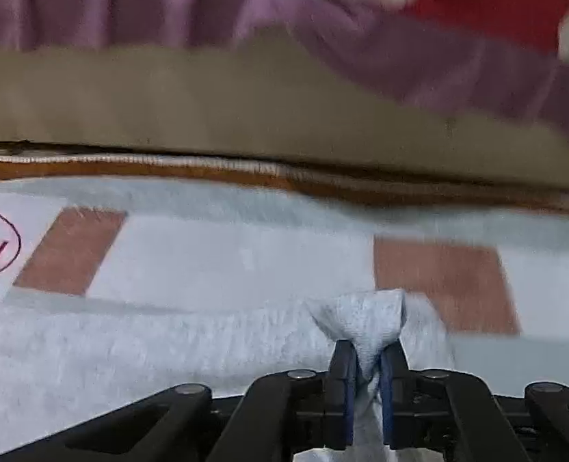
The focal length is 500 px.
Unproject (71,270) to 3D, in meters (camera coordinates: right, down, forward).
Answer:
(-0.108, 0.019, 0.240)

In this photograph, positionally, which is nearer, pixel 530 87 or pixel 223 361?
pixel 223 361

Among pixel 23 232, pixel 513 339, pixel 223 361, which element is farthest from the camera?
pixel 23 232

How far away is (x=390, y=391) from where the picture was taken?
92mm

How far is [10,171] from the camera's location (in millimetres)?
310

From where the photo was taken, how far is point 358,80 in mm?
223

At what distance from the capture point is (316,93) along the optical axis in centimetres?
28.4

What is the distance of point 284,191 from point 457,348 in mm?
136

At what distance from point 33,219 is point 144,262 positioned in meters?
0.085

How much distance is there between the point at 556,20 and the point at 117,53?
0.251 meters

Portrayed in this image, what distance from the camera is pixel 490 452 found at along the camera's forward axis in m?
0.061

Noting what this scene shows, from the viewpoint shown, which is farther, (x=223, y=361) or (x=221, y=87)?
(x=221, y=87)

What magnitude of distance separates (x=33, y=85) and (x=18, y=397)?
0.223m

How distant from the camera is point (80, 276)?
9.27 inches

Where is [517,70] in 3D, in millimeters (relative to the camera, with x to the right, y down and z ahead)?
(118, -85, 235)

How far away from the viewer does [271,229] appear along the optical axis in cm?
26.6

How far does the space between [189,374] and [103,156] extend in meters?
0.212

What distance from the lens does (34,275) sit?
0.235m

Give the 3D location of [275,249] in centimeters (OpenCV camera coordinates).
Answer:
(-0.4, 0.9, 25.5)

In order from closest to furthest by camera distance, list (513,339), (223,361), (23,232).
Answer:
(223,361), (513,339), (23,232)

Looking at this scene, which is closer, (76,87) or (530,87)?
(530,87)

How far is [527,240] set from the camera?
0.259 meters

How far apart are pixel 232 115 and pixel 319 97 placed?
0.054 meters
